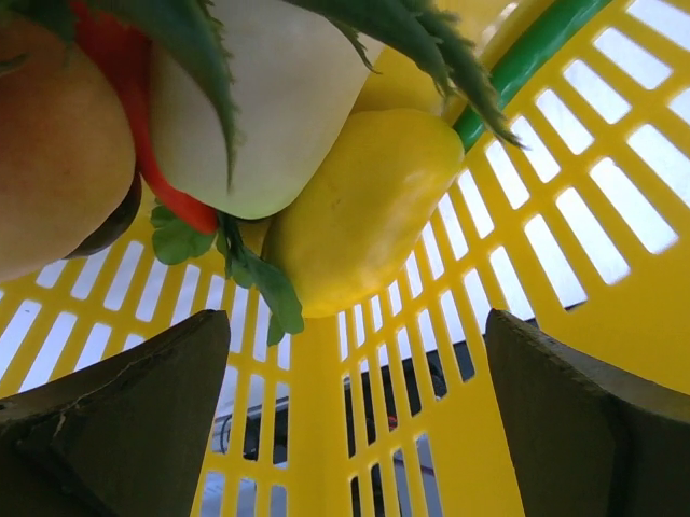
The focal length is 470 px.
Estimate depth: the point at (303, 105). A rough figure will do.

roughly 143 millimeters

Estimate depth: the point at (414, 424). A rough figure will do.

roughly 194 millimeters

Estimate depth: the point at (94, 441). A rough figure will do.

roughly 76 millimeters

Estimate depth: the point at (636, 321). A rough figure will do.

roughly 130 millimeters

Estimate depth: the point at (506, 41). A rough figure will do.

roughly 185 millimeters

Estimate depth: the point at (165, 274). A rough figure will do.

roughly 240 millimeters

